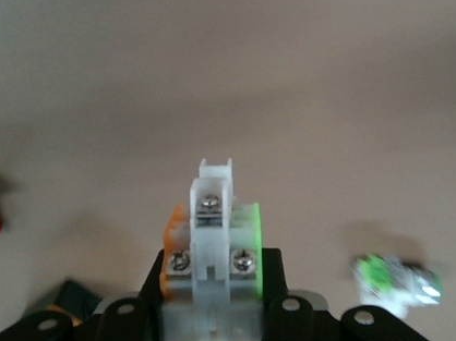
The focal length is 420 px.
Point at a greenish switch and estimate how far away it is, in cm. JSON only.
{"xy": [396, 278], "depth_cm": 33.7}
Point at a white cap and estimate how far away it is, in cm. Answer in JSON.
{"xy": [387, 297], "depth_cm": 32.9}
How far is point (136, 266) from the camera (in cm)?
37.5
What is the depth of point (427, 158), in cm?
30.7
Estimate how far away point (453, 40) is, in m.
0.263
